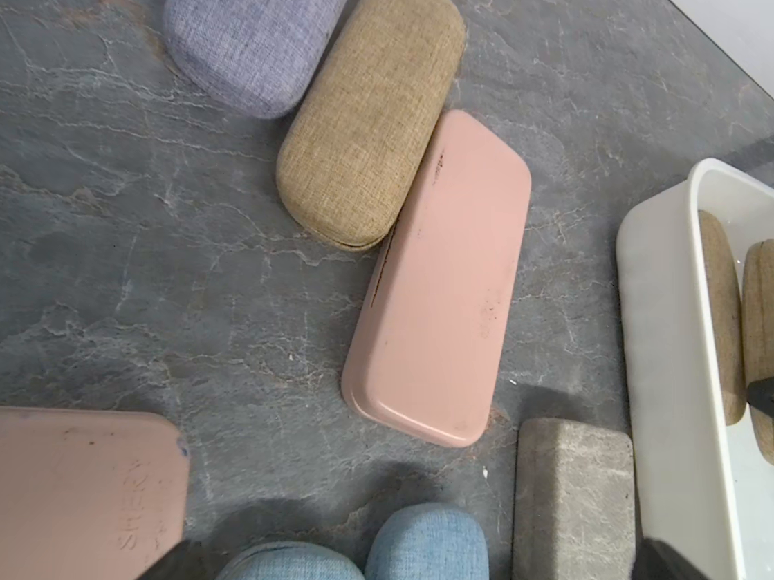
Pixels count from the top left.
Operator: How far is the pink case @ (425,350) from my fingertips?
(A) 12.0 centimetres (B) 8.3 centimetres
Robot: A
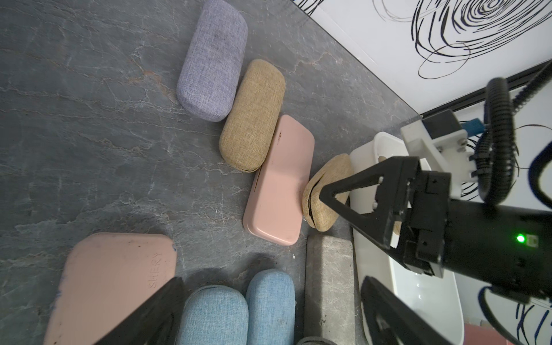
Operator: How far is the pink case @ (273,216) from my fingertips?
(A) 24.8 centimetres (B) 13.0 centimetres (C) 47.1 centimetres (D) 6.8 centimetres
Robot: B
